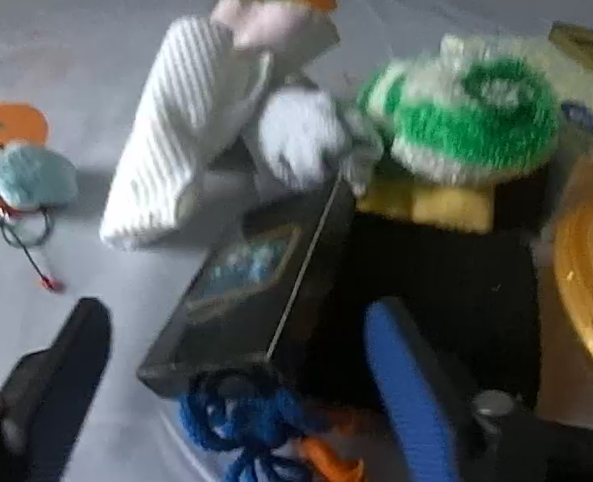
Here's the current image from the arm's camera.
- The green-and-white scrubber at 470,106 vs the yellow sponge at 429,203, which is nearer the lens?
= green-and-white scrubber
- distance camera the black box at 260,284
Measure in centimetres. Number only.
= 14.5
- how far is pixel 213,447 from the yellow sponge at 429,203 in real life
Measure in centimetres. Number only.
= 12.8
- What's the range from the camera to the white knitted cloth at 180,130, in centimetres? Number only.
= 18.7
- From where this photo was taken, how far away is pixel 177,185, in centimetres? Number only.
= 17.5
